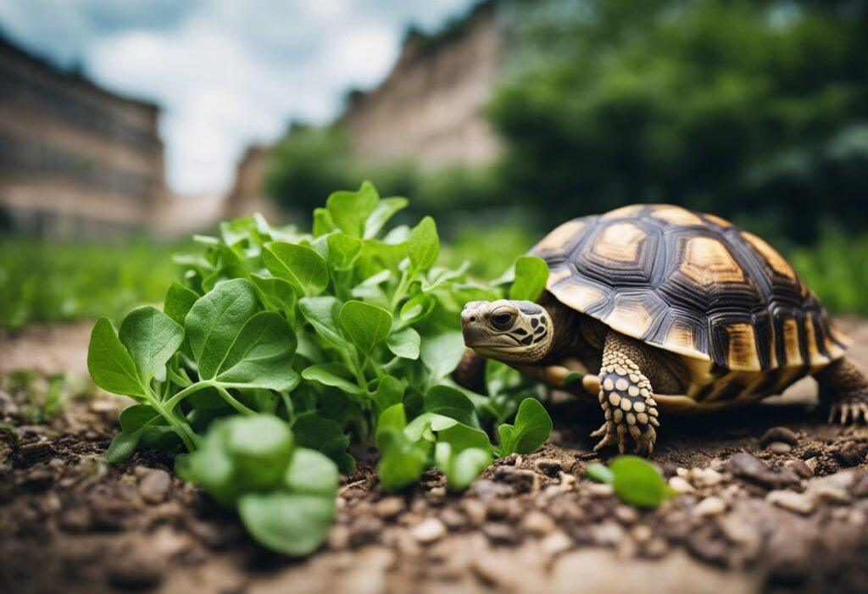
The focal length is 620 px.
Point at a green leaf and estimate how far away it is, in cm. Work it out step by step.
Pixel: (219, 323)
Edges: (199, 375), (242, 279)
Size in the image = √((242 - 199)² + (375 - 279)²) = 105 px
True size ≈ 4.9 cm
Distance from the camera = focal length · true size / size in the image = 620 · 4.9 / 105 = 28.9 cm
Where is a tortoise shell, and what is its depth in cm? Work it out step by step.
Pixel: (690, 288)
Edges: (544, 238), (846, 342)
Size in the image = √((846 - 544)² + (342 - 238)²) = 319 px
True size ≈ 18.7 cm
Distance from the camera = focal length · true size / size in the image = 620 · 18.7 / 319 = 36.3 cm
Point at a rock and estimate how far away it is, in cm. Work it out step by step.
Pixel: (760, 473)
Edges: (726, 462), (798, 484)
Size in the image = √((798 - 726)² + (484 - 462)²) = 75 px
True size ≈ 3.2 cm
Distance from the camera = focal length · true size / size in the image = 620 · 3.2 / 75 = 26.5 cm
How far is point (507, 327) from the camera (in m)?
0.33
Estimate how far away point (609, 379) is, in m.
0.32
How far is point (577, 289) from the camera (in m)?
0.36
